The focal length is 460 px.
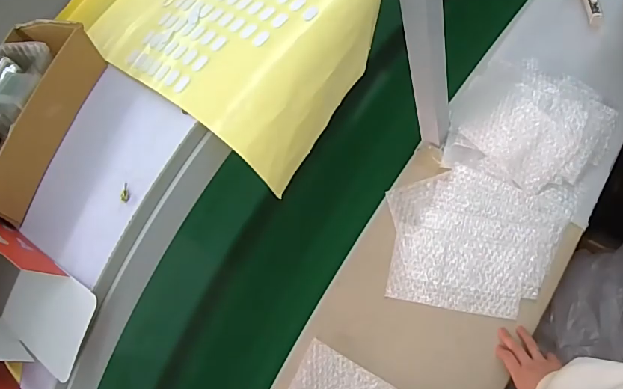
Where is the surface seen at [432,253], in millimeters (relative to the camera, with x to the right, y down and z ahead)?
(197, 96, 728)

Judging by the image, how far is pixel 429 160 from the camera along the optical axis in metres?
0.817

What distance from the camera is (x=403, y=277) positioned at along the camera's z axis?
0.732 metres

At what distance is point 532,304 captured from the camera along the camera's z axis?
2.120 feet

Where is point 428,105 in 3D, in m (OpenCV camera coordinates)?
(0.184, -0.147, 0.726)

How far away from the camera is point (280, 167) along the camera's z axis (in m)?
0.438

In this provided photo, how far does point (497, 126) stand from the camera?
73.8 centimetres

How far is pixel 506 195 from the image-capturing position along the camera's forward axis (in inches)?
28.41

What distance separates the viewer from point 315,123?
1.498 ft

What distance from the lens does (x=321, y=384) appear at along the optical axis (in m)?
0.703

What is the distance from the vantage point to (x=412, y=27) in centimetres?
57.9

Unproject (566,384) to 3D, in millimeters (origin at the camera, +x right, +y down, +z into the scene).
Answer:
(295, 229, 453)
